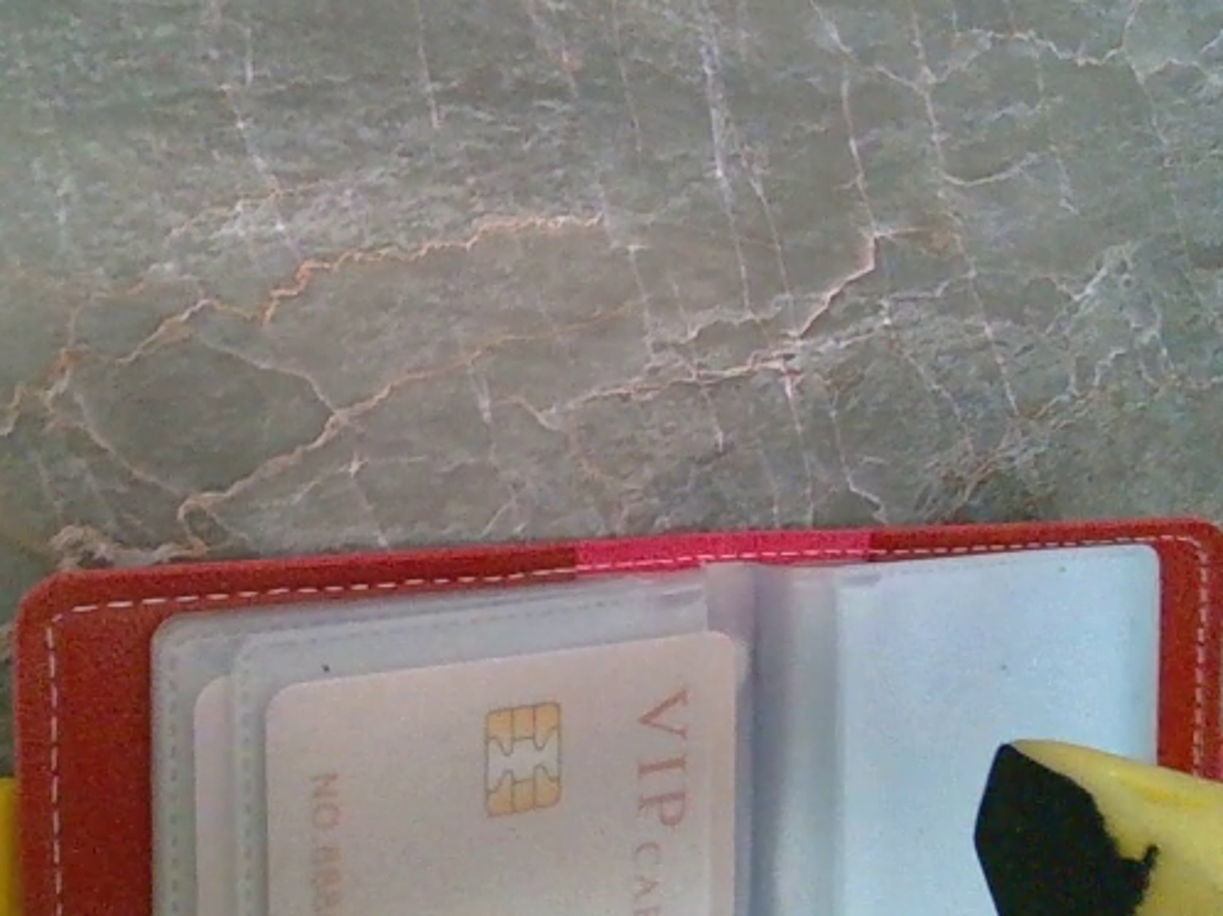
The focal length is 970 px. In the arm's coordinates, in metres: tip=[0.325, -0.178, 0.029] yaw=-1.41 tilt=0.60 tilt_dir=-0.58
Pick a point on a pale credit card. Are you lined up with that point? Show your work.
Pale credit card: at (502, 836)
Spot straight below the gripper: (469, 760)
Gap right in the image ≈ 0.004 m
Gap up in the image ≈ -0.009 m
Image right, in the arm's axes = (cos(yaw), sin(yaw)) = (cos(-1.41), sin(-1.41)) = (0.160, -0.987)
Image up, in the arm's axes = (-sin(yaw), cos(yaw)) = (0.987, 0.160)
Move = gap right * image right + gap up * image up = 0.004 * (0.160, -0.987) + (-0.009) * (0.987, 0.160) = (-0.008, -0.005) m
Goal = tip + move = (0.325, -0.178) + (-0.008, -0.005) = (0.317, -0.183) m
Length of the move = sqrt((-0.008)^2 + (-0.005)^2) = 0.009 m
Lined up (within 0.02 m)? 0.009 < 0.02, so yes
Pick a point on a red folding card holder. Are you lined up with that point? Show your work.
Red folding card holder: at (82, 634)
Spot straight below the gripper: (469, 760)
Gap right in the image ≈ -0.038 m
Gap up in the image ≈ 0.016 m
Image right, in the arm's axes = (cos(yaw), sin(yaw)) = (cos(-1.41), sin(-1.41)) = (0.160, -0.987)
Image up, in the arm's axes = (-sin(yaw), cos(yaw)) = (0.987, 0.160)
Move = gap right * image right + gap up * image up = -0.038 * (0.160, -0.987) + 0.016 * (0.987, 0.160) = (0.010, 0.040) m
Goal = tip + move = (0.325, -0.178) + (0.010, 0.040) = (0.335, -0.138) m
Length of the move = sqrt(0.010^2 + 0.040^2) = 0.041 m
Lined up (within 0.02 m)? 0.041 >= 0.02, so no
